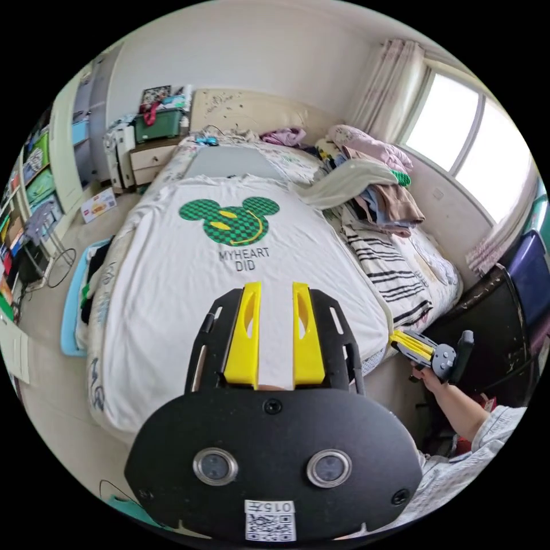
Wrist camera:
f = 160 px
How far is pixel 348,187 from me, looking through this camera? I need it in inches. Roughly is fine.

22

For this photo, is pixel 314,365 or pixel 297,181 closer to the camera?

pixel 314,365

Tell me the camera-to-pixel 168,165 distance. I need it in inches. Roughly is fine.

27

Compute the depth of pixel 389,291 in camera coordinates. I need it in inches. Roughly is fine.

17

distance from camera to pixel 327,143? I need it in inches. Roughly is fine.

52

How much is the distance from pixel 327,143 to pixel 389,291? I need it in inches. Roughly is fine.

70

